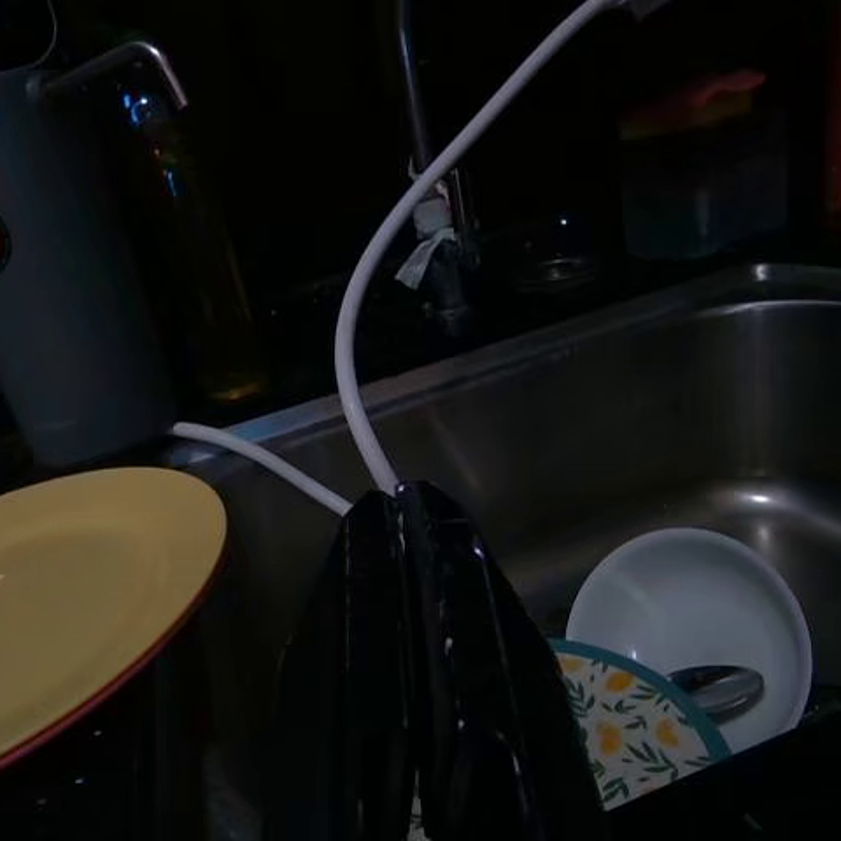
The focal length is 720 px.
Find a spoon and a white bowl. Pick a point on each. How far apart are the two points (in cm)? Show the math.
Spoon: pixel (724, 691), depth ≈ 45.2 cm
White bowl: pixel (682, 596), depth ≈ 51.0 cm
Difference across the image ≈ 4.6 cm
Depth difference = 51.0 - 45.2 = 5.8 cm
Total distance = √(difference across the image² + depth difference²) = √(4.6² + 5.8²) = 7.4 cm
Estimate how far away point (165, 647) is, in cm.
26.8
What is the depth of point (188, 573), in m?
0.282
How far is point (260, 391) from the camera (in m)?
0.575
